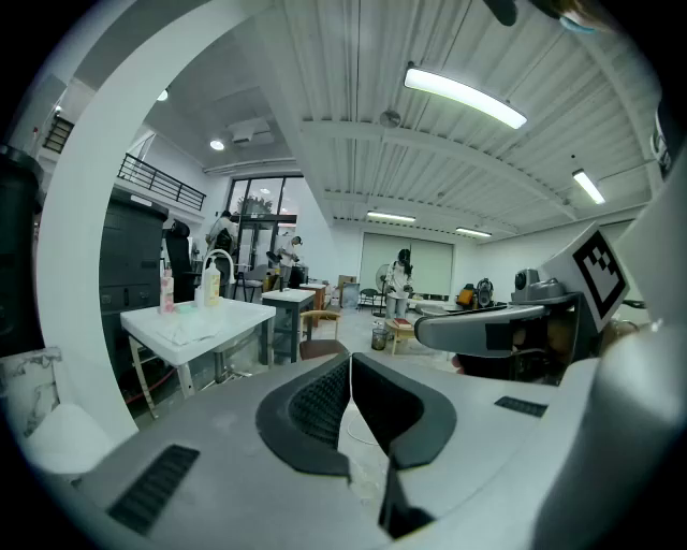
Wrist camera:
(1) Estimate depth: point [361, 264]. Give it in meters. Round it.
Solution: It's 5.49 m away.
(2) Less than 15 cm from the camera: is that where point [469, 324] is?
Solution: Yes
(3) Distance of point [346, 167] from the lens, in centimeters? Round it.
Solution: It's 250 cm away.
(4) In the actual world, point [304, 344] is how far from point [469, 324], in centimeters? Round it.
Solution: ~142 cm
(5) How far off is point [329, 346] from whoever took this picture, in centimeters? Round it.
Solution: Maybe 133 cm.
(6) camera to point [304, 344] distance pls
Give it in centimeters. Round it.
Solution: Around 131 cm.
